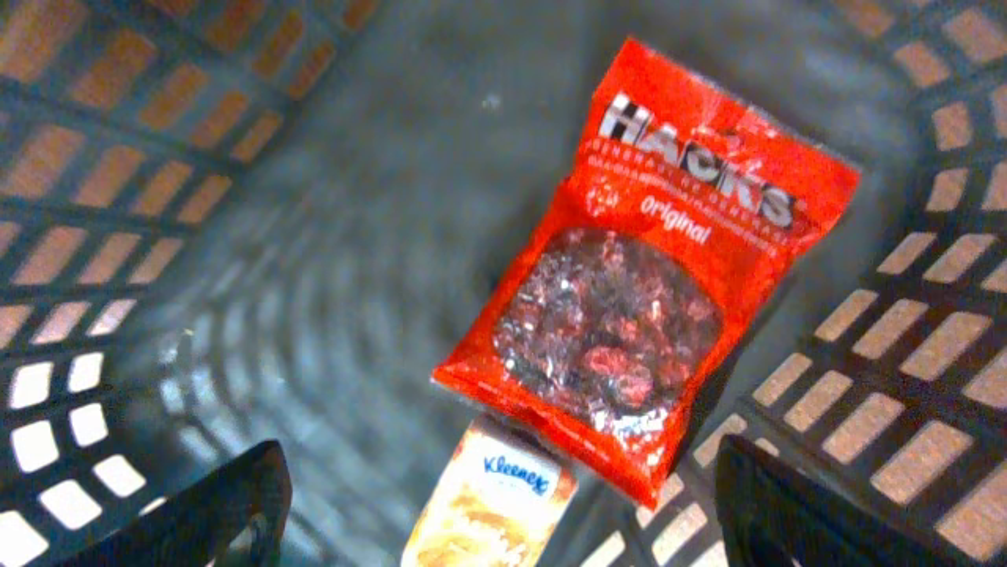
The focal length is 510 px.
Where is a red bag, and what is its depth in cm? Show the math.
Position in the image: (700, 197)
Opposite edges: (549, 438), (746, 105)
Size in pixels = sqrt((746 - 549)**2 + (438 - 105)**2) = 387 px
True size ~ 15.6 cm
Distance = focal length * true size / size in pixels = 510 * 15.6 / 387 = 20.6 cm
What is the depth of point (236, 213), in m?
0.234
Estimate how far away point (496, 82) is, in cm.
23.0
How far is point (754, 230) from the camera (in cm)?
19.7
